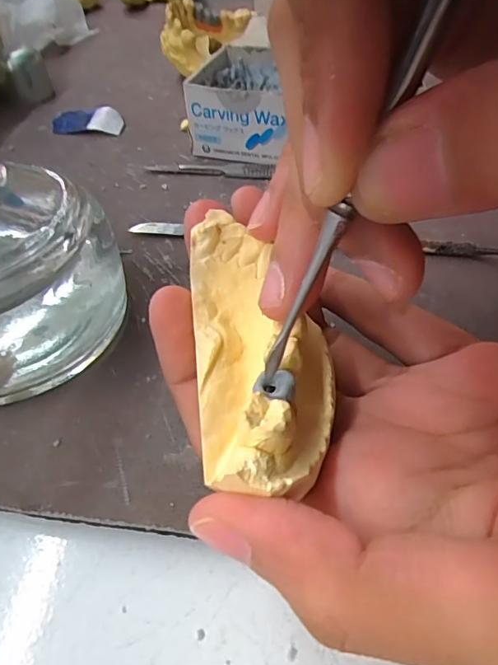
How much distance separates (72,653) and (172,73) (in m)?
0.32

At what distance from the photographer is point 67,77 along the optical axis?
0.32 metres

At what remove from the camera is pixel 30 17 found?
34.1cm

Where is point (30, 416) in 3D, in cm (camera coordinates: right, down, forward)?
(-6.4, 2.4, 13.8)

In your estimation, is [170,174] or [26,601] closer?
[26,601]

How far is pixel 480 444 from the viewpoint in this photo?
102 millimetres

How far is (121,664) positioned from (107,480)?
0.132 feet

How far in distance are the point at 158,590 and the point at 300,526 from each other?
0.05m

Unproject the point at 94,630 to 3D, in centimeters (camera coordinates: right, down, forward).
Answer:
(-3.4, 6.5, 10.4)

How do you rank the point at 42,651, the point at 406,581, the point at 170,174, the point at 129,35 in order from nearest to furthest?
the point at 406,581
the point at 42,651
the point at 170,174
the point at 129,35

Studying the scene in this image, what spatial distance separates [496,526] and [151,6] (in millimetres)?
506

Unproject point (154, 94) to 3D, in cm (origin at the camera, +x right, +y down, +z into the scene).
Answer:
(-6.0, -15.0, 29.6)

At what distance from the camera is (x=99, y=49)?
0.36 m

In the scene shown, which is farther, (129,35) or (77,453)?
(129,35)

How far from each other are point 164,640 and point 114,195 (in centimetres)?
18.3

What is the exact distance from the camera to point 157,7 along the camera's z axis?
1.432ft

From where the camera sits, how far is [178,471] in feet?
0.41

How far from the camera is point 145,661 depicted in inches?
3.91

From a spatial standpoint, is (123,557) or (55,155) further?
(55,155)

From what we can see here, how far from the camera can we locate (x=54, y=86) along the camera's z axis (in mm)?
307

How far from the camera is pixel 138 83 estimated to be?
0.31 metres

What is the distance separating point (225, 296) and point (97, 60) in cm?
31.4

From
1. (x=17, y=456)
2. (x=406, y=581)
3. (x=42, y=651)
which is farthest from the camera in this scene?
(x=17, y=456)
